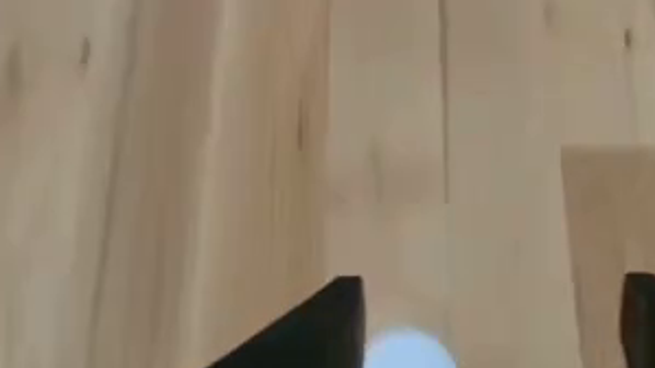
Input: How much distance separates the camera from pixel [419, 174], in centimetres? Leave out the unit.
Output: 26
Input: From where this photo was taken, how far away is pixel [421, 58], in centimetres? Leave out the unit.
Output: 28
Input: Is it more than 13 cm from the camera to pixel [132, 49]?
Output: yes
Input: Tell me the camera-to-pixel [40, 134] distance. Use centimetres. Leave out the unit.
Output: 28
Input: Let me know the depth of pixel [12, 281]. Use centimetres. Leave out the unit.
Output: 26
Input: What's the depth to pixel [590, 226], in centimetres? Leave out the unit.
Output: 25
